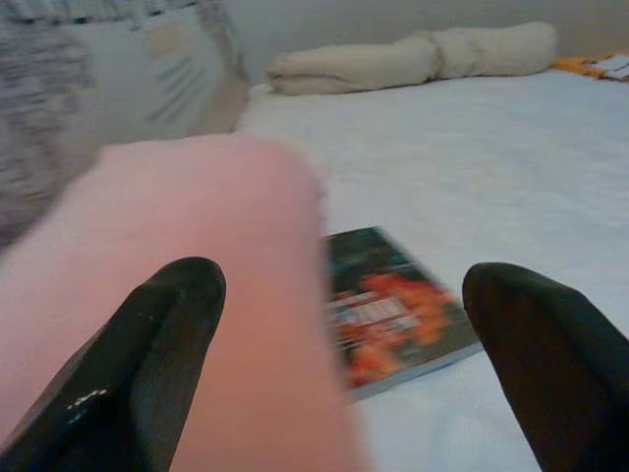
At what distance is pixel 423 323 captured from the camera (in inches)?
13.77

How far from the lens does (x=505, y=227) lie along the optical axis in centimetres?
49.5

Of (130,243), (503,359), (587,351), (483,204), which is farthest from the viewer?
(483,204)

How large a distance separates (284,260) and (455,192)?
16.26 inches

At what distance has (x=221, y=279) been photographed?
0.341 ft

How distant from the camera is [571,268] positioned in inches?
16.49

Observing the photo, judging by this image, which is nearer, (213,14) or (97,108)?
(97,108)

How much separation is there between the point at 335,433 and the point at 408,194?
44.0 centimetres

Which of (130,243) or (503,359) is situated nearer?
(503,359)

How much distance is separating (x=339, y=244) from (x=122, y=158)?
0.242m

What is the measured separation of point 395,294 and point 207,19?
95.7 centimetres

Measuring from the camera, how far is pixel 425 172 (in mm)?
657

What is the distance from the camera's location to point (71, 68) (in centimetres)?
42.3

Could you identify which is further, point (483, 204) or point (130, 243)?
point (483, 204)

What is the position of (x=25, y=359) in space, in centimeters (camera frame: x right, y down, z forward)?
(-12.0, 5.2, 16.4)

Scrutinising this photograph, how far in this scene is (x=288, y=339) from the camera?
0.212m

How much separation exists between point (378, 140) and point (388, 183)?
21.0cm

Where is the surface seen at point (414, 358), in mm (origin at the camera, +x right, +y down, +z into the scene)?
(78, 100, 320)

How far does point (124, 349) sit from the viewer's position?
0.061 metres

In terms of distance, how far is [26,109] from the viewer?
0.348 meters

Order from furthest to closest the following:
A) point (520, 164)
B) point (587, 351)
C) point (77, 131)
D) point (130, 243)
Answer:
point (520, 164), point (77, 131), point (130, 243), point (587, 351)

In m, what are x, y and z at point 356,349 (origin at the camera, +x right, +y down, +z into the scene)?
(0.032, 0.095, 0.328)

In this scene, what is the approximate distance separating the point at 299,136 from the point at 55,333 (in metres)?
0.737
